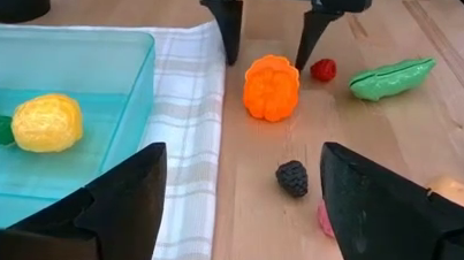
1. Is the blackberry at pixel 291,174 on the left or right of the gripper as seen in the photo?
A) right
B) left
A
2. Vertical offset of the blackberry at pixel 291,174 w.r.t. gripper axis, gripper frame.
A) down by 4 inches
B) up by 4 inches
A
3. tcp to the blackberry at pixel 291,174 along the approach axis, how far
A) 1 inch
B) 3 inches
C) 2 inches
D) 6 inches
D
